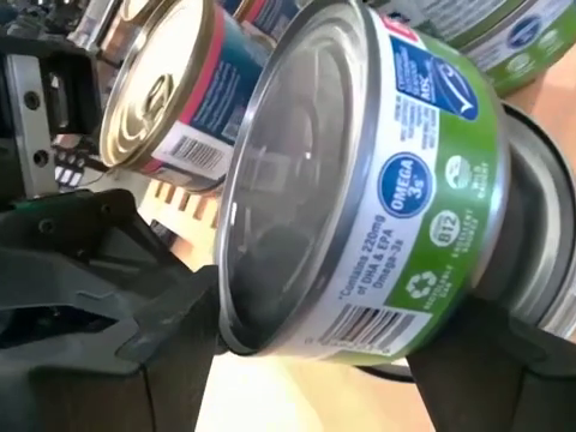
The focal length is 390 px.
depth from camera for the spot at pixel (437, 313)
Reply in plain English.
The spot at pixel (437, 313) has a depth from the camera of 2.9 in.
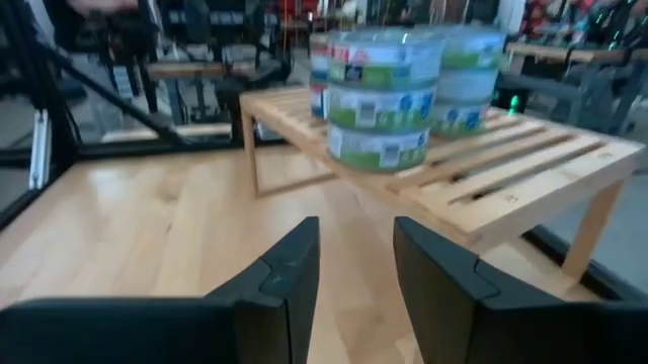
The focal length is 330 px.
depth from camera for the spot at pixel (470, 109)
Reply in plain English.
The spot at pixel (470, 109) has a depth from the camera of 13.4 in.
